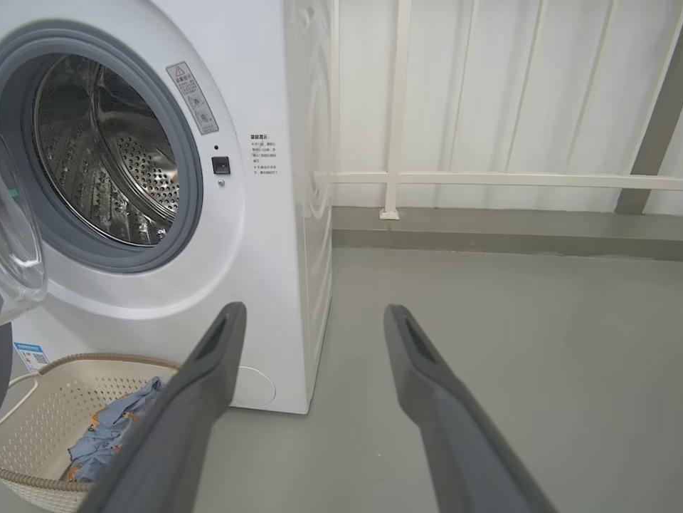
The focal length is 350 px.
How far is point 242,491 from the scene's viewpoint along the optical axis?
0.501 meters

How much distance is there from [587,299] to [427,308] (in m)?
0.417

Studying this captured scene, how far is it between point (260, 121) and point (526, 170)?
109.5 cm

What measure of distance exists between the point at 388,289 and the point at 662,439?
0.601m

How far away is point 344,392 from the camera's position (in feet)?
2.208

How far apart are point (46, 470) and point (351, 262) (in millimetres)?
883

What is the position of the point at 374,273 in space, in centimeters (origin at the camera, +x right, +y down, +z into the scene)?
(9.6, 5.3, 108.3)

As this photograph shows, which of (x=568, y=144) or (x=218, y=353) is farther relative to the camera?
(x=568, y=144)

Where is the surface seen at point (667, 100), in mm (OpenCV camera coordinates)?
(944, -451, 1073)

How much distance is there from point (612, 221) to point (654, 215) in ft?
0.552

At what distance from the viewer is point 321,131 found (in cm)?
59.0

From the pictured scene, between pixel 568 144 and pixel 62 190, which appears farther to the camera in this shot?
pixel 568 144

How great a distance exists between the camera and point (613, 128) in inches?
45.02

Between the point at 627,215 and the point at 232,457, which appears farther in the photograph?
the point at 627,215

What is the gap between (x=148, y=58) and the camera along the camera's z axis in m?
0.364

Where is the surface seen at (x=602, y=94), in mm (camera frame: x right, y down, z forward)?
(772, -480, 1098)

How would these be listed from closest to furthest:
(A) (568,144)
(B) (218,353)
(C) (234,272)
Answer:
(B) (218,353), (C) (234,272), (A) (568,144)

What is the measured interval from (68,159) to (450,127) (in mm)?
1052

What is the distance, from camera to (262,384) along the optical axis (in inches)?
22.13

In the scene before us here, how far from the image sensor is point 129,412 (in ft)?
1.572

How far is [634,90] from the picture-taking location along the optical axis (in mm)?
1090

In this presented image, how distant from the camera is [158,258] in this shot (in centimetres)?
48.5

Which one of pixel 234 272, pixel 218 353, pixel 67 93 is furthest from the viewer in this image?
pixel 67 93
